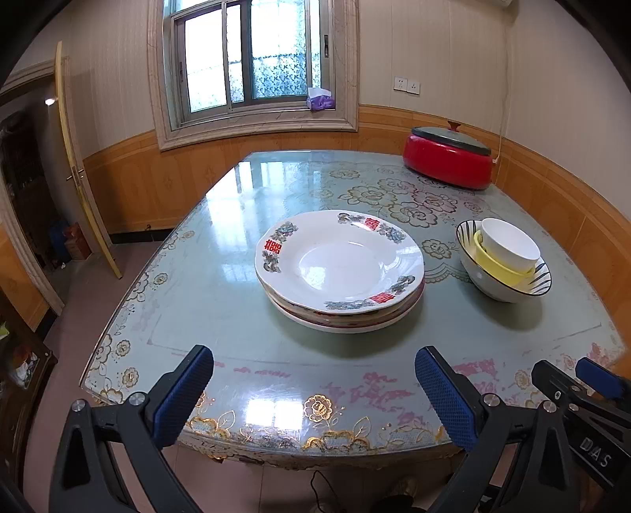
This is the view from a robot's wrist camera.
- Less than 8.8 centimeters from the camera: is that where the spot at (x=262, y=375) is?
- no
- which one is more distant the spot at (x=353, y=456) or the spot at (x=326, y=480)
- The more distant is the spot at (x=326, y=480).
- Checking: how far is the spot at (x=226, y=276) from the spot at (x=326, y=480)?
- About 87.4 centimeters, straight-line.
- Ranking the spot at (x=224, y=171) and the spot at (x=226, y=276) by distance from the camera, which comes out farther?
- The spot at (x=224, y=171) is farther.
- How far are the spot at (x=353, y=456) and the spot at (x=262, y=375) from each other?
- About 11.4 centimeters, straight-line.
- Length of the straight line joining the spot at (x=381, y=131) and the spot at (x=140, y=396)?
- About 163.3 centimeters.
